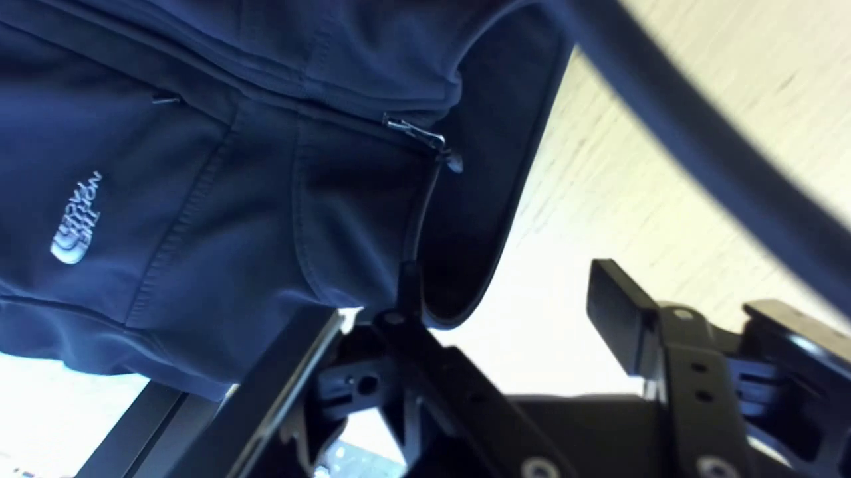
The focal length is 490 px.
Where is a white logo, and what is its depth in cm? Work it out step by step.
Location: (72, 238)
Endpoints: (65, 211), (95, 223)
Apparent size = sqrt((95 - 65)^2 + (223 - 211)^2) = 32 px
True size ≈ 1.9 cm
Depth = focal length * true size / apparent size = 490 * 1.9 / 32 = 29.1 cm
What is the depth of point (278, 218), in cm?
25.8
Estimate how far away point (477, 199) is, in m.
0.26
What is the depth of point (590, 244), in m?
0.27
